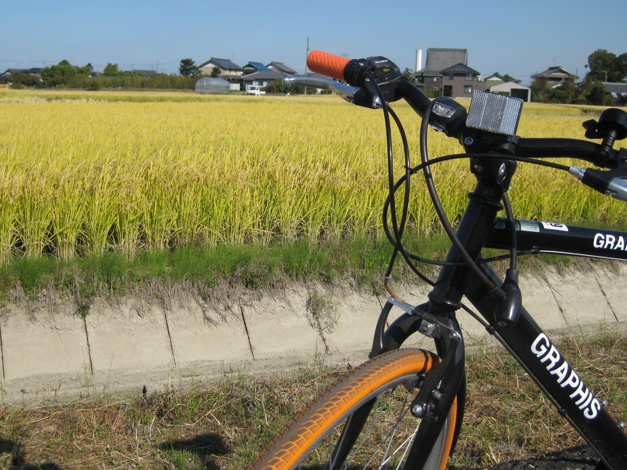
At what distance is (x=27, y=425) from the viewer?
2428 millimetres

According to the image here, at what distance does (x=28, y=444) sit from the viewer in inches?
90.9

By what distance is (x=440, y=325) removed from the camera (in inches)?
50.9

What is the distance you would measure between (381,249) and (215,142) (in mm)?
4897

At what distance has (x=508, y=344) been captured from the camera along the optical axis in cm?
139

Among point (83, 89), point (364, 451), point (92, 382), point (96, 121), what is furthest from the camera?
point (83, 89)

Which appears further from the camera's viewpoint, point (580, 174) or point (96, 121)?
point (96, 121)

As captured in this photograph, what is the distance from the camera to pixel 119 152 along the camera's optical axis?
20.8ft

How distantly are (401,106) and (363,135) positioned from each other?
21210 mm

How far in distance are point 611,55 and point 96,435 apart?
93789 mm

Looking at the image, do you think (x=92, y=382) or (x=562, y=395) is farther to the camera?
(x=92, y=382)

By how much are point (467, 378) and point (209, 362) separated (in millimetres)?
1519

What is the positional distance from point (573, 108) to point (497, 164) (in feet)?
155

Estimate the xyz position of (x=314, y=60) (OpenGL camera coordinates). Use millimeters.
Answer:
(2, 485, -1514)

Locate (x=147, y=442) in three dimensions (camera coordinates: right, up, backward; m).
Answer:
(-0.74, -0.92, -2.40)

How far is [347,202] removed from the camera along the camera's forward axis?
15.8ft

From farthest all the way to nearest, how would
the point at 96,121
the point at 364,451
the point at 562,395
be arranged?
the point at 96,121 → the point at 364,451 → the point at 562,395

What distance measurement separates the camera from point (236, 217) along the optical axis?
4.30m

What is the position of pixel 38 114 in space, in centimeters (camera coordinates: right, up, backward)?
(-722, 317, -1424)

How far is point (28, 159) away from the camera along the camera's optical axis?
5.74 meters

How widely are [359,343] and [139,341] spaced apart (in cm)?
141

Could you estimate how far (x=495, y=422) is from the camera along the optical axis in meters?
2.66

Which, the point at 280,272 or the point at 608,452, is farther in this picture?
the point at 280,272
